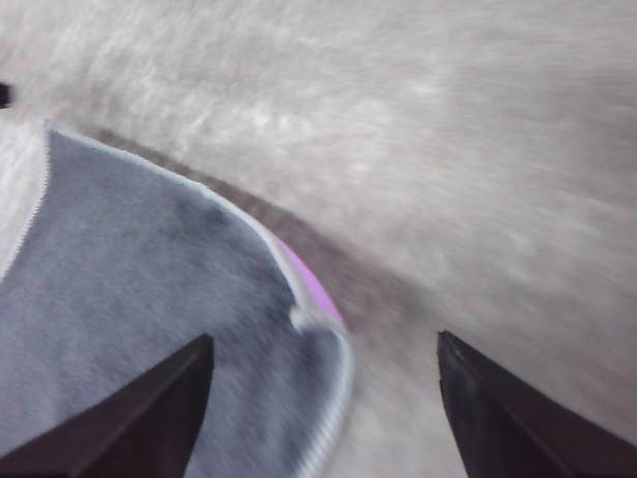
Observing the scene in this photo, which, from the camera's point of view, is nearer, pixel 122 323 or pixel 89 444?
pixel 89 444

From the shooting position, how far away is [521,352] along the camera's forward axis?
0.155m

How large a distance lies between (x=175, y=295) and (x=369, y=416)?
0.116 metres

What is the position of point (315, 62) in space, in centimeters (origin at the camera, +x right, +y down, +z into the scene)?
(-0.2, -9.0, 24.0)

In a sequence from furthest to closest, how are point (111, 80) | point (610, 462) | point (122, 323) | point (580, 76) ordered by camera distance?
point (111, 80) → point (122, 323) → point (580, 76) → point (610, 462)

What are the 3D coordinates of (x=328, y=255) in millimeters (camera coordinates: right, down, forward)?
(4, 7, 201)

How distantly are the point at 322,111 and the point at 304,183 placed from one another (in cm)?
3.8

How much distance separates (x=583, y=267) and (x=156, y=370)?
5.28 inches

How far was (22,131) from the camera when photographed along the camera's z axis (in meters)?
0.363

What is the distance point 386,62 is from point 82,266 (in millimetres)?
202

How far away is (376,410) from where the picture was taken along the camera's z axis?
0.563 ft

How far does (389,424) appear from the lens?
168mm

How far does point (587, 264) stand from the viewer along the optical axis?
0.154 metres

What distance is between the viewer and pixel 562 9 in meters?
0.186

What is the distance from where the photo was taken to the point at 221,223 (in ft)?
0.764

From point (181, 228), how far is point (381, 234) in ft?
0.366

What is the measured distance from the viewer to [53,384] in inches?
9.98

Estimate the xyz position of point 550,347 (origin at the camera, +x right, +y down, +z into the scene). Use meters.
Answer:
(0.075, 0.035, 0.152)

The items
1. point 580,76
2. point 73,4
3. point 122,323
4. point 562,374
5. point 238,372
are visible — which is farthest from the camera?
point 73,4

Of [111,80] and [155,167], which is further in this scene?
[111,80]

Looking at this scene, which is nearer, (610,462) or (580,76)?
(610,462)

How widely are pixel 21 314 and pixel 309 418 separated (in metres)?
0.205

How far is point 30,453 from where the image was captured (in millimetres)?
72
